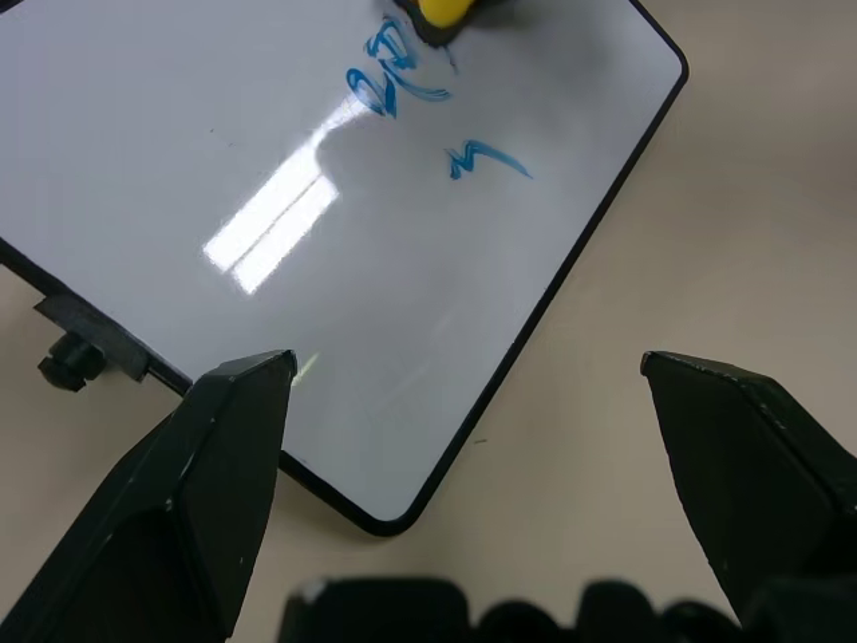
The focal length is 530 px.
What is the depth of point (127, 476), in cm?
6.2
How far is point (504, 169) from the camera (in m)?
0.21
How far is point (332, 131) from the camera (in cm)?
18.8
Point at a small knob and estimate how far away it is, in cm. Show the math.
Position in the image: (67, 362)
Edge pixels: (52, 383), (90, 345)
Span in pixels = sqrt((90 - 52)^2 + (383 - 345)^2) = 54 px
Physical span: about 1.4 cm
Distance = focal length * physical span / span in pixels = 530 * 1.4 / 54 = 13.7 cm
